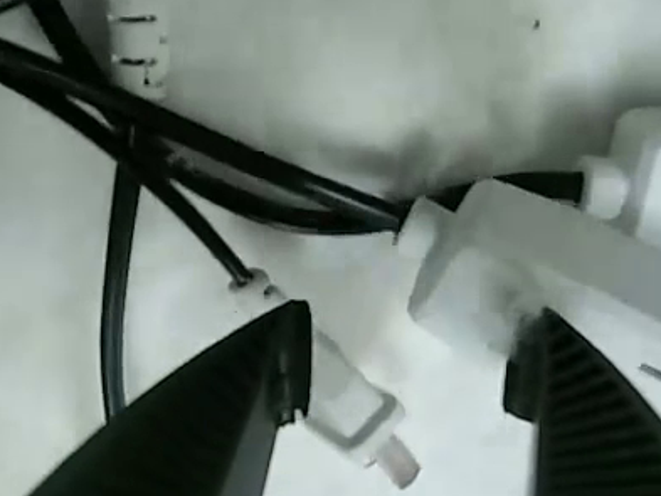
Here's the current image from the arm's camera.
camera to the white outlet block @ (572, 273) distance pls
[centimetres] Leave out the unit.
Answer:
12.6
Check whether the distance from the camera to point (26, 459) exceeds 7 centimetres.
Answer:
Yes.
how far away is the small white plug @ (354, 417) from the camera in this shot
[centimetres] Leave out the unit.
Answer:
14.2
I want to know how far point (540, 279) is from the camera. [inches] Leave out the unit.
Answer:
5.0
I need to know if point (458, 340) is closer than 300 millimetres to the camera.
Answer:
Yes.
